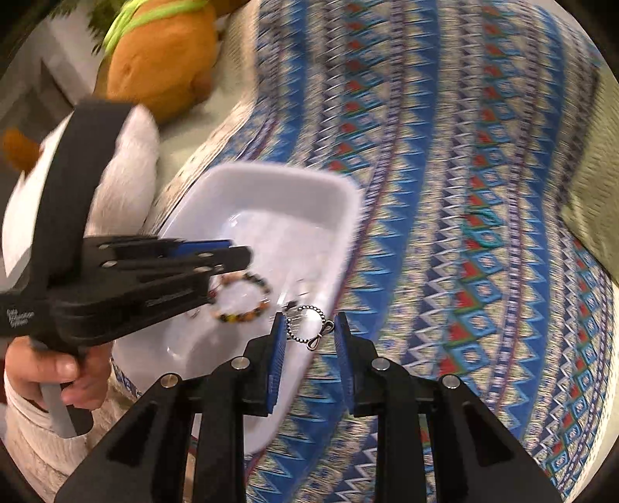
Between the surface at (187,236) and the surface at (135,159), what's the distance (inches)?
I get 4.7 inches.
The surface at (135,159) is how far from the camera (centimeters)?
Roughly 20.1 centimeters.
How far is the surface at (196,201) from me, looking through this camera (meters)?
About 0.279 meters.
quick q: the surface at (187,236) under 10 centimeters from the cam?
no
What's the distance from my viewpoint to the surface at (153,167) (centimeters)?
That's 23.8 centimeters.
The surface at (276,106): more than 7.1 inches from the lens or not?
yes
